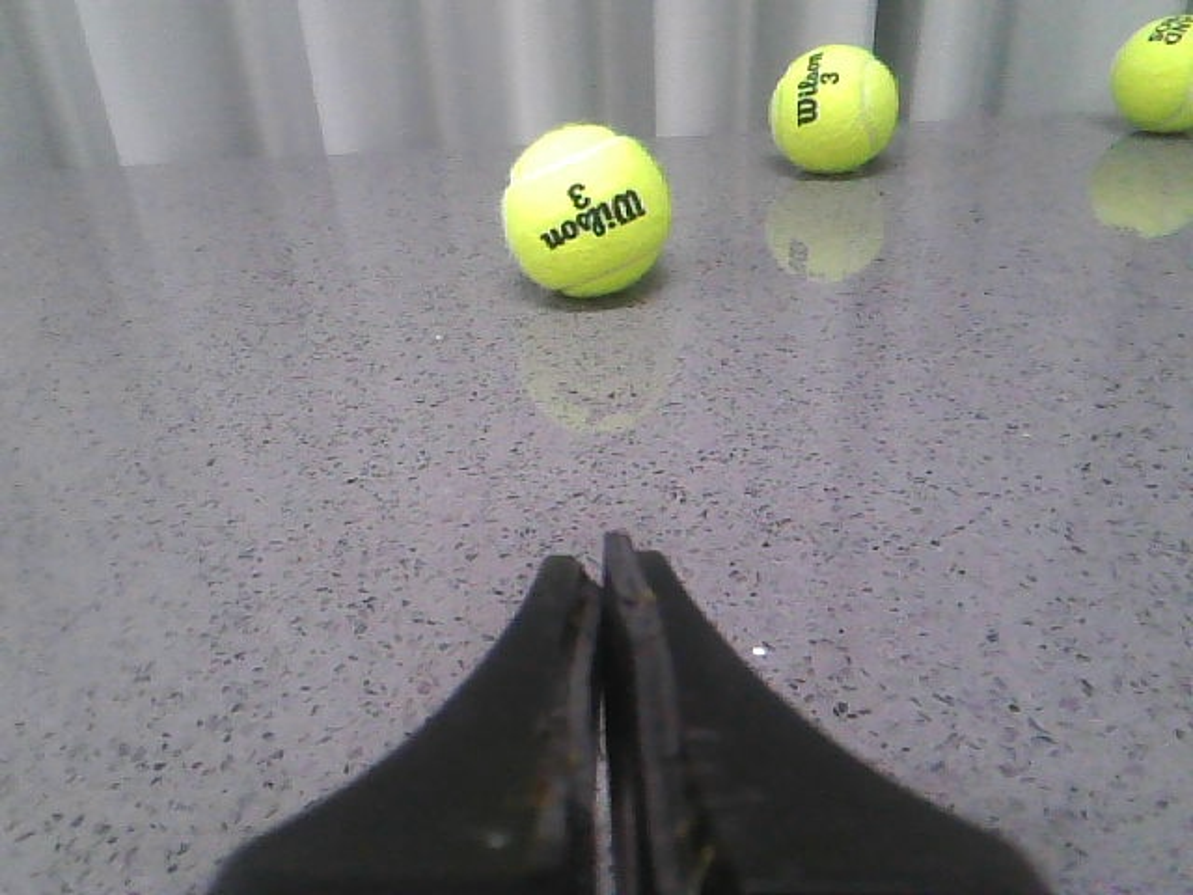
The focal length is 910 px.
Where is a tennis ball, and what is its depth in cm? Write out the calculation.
Location: (586, 204)
Edge pixels: (586, 125), (586, 295)
Size in pixels = 295 - 125 = 170 px
Real size ~ 6.5 cm
Depth = focal length * real size / size in pixels = 910 * 6.5 / 170 = 34.8 cm
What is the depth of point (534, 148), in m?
0.362
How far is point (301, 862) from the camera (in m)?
0.057
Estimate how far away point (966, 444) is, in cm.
26.3
